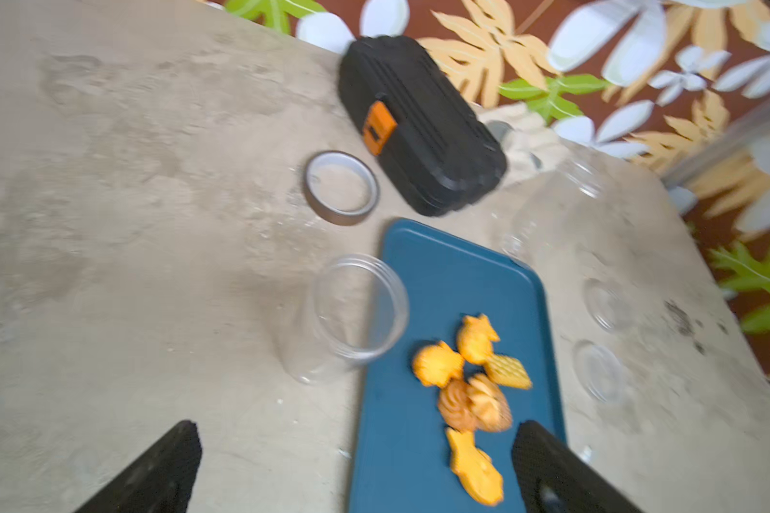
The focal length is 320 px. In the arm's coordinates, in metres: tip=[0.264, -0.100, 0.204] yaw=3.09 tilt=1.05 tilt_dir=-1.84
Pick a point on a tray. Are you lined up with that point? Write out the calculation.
Tray: pixel (413, 509)
Where the gripper would land, going straight down: (272, 456)
Error right in the image ≈ 0.117 m
Error up in the image ≈ -0.036 m
Image right, in the arm's axes = (cos(yaw), sin(yaw)) = (cos(3.09), sin(3.09)) = (-0.999, 0.052)
Image up, in the arm's axes = (-sin(yaw), cos(yaw)) = (-0.052, -0.999)
Move = error right × image right + error up × image up = 0.117 × (-0.999, 0.052) + (-0.036) × (-0.052, -0.999) = (-0.115, 0.042) m
Goal = tip + move = (0.264, -0.100) + (-0.115, 0.042) = (0.149, -0.058) m
Length of the move = √((-0.115)² + 0.042²) = 0.122 m
Lined up (within 0.02 m)? 0.122 ≥ 0.02, so no
